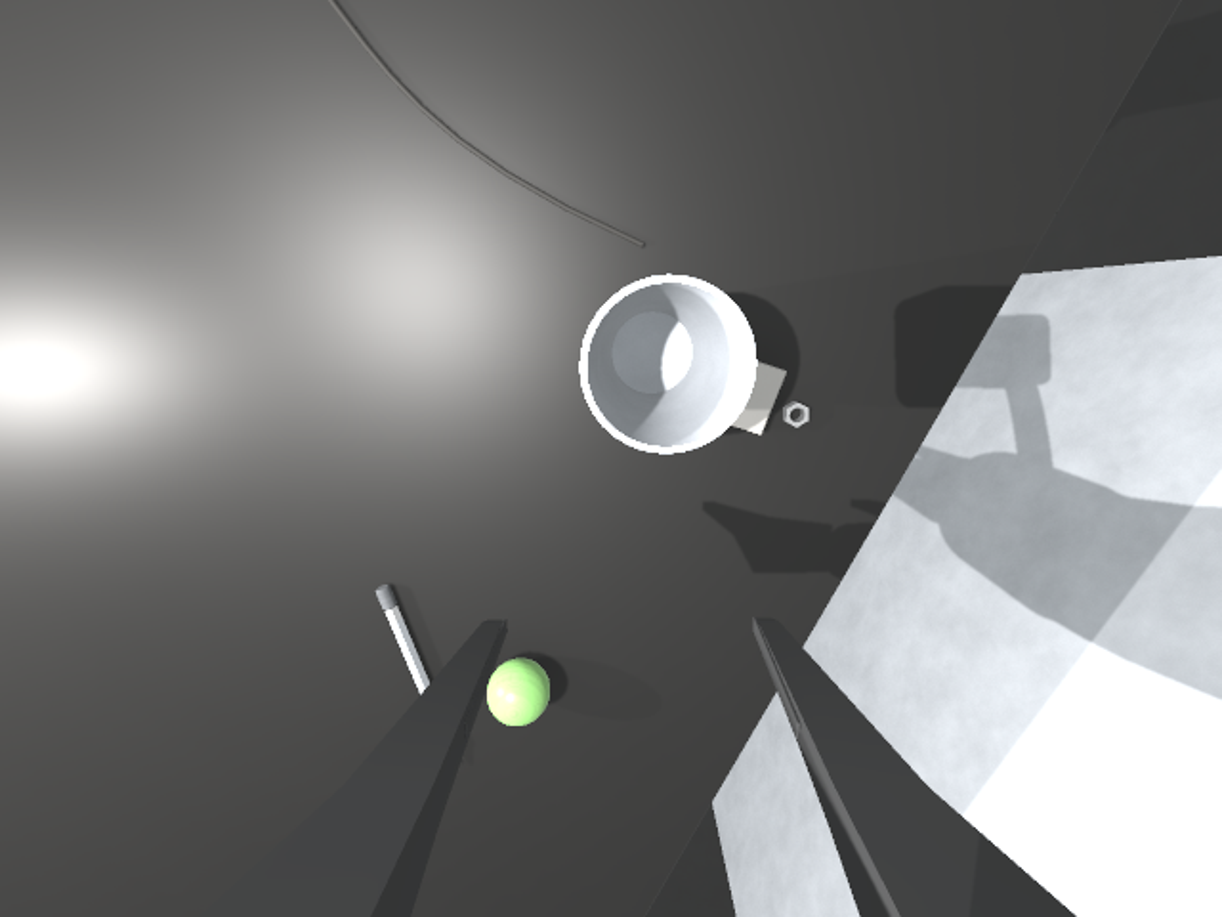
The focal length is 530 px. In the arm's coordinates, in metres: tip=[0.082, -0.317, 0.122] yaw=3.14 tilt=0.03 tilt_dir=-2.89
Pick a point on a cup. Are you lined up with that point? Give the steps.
Cup: pixel (667, 363)
Spot straight below the gripper: (617, 453)
Error right in the image ≈ 0.030 m
Error up in the image ≈ 0.053 m
Image right, in the arm's axes = (cos(yaw), sin(yaw)) = (cos(3.14), sin(3.14)) = (-1.000, 0.002)
Image up, in the arm's axes = (-sin(yaw), cos(yaw)) = (-0.002, -1.000)
Move = error right × image right + error up × image up = 0.030 × (-1.000, 0.002) + 0.053 × (-0.002, -1.000) = (-0.030, -0.053) m
Target = tip + move = (0.082, -0.317) + (-0.030, -0.053) = (0.052, -0.370) m
Distance to move = √((-0.030)² + (-0.053)²) = 0.061 m
Lined up (within 0.02 m)? 0.061 ≥ 0.02, so no
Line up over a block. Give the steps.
Block: pixel (760, 398)
Spot straight below the gripper: (617, 453)
Error right in the image ≈ 0.080 m
Error up in the image ≈ 0.034 m
Image right, in the arm's axes = (cos(yaw), sin(yaw)) = (cos(3.14), sin(3.14)) = (-1.000, 0.002)
Image up, in the arm's axes = (-sin(yaw), cos(yaw)) = (-0.002, -1.000)
Move = error right × image right + error up × image up = 0.080 × (-1.000, 0.002) + 0.034 × (-0.002, -1.000) = (-0.080, -0.034) m
Target = tip + move = (0.082, -0.317) + (-0.080, -0.034) = (0.002, -0.351) m
Distance to move = √((-0.080)² + (-0.034)²) = 0.087 m
Already lined up (within 0.02 m)? 0.087 ≥ 0.02, so no
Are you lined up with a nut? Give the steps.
Nut: pixel (802, 413)
Spot straight below the gripper: (617, 453)
Error right in the image ≈ 0.109 m
Error up in the image ≈ 0.022 m
Image right, in the arm's axes = (cos(yaw), sin(yaw)) = (cos(3.14), sin(3.14)) = (-1.000, 0.002)
Image up, in the arm's axes = (-sin(yaw), cos(yaw)) = (-0.002, -1.000)
Move = error right × image right + error up × image up = 0.109 × (-1.000, 0.002) + 0.022 × (-0.002, -1.000) = (-0.109, -0.022) m
Target = tip + move = (0.082, -0.317) + (-0.109, -0.022) = (-0.027, -0.339) m
Distance to move = √((-0.109)² + (-0.022)²) = 0.111 m
Lined up (within 0.02 m)? 0.111 ≥ 0.02, so no
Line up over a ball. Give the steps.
Ball: pixel (518, 692)
Spot straight below the gripper: (617, 453)
Error right in the image ≈ -0.063 m
Error up in the image ≈ -0.138 m
Image right, in the arm's axes = (cos(yaw), sin(yaw)) = (cos(3.14), sin(3.14)) = (-1.000, 0.002)
Image up, in the arm's axes = (-sin(yaw), cos(yaw)) = (-0.002, -1.000)
Move = error right × image right + error up × image up = -0.063 × (-1.000, 0.002) + (-0.138) × (-0.002, -1.000) = (0.063, 0.138) m
Target = tip + move = (0.082, -0.317) + (0.063, 0.138) = (0.145, -0.179) m
Distance to move = √(0.063² + 0.138²) = 0.152 m
Already lined up (within 0.02 m)? 0.152 ≥ 0.02, so no
